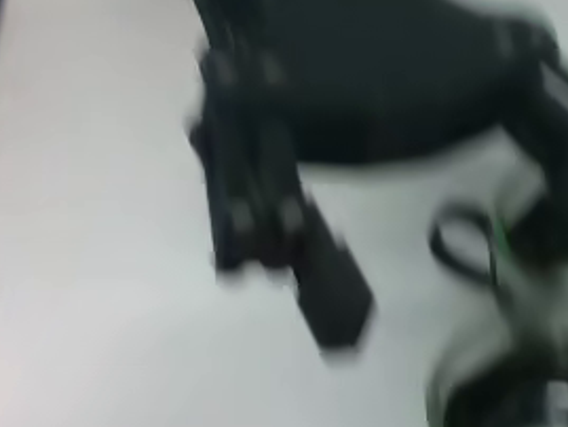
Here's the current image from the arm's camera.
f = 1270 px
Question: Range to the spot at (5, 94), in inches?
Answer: Roughly 22 in.

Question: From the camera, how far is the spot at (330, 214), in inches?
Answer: That's 19 in.

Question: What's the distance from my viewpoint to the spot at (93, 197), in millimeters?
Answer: The spot at (93, 197) sits about 511 mm away.

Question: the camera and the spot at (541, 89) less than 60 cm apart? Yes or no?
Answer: Yes.

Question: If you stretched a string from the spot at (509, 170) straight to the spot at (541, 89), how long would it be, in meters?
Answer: That's roughly 0.19 m.

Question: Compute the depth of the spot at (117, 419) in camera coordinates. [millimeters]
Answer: The camera is 433 mm from the spot at (117, 419).

